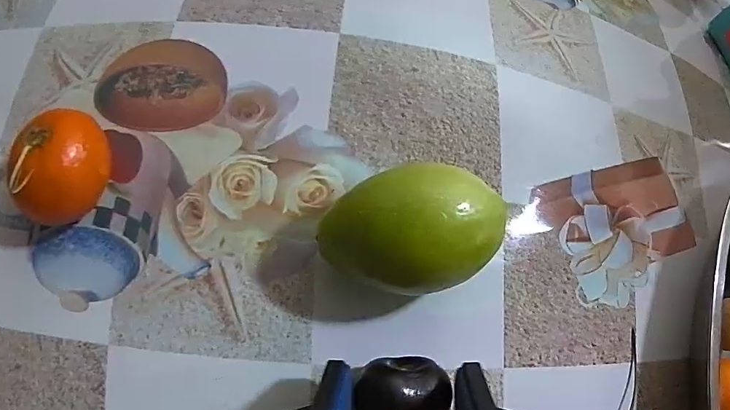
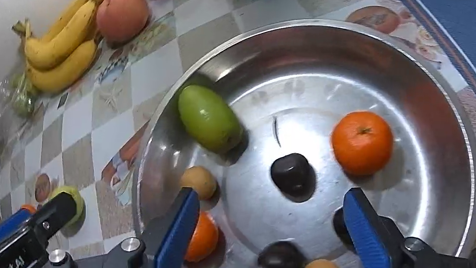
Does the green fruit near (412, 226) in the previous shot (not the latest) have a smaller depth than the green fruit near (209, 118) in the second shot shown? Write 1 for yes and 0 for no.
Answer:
1
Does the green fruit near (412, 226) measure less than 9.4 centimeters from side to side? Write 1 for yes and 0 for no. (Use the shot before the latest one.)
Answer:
1
